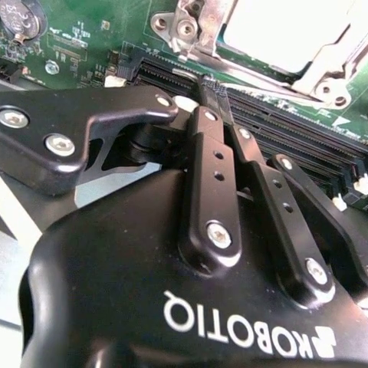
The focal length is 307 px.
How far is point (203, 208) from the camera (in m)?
0.068
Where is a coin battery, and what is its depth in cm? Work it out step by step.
Location: (16, 17)
Opposite edges: (1, 21), (47, 21)
Apparent span = 47 − 1 = 46 px
Real span ≈ 2.3 cm
Distance = focal length × real span ÷ apparent span = 307 × 2.3 ÷ 46 = 15.3 cm
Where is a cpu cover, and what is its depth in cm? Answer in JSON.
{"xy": [335, 57], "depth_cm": 12.8}
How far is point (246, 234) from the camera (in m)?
0.076
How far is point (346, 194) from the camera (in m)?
0.170
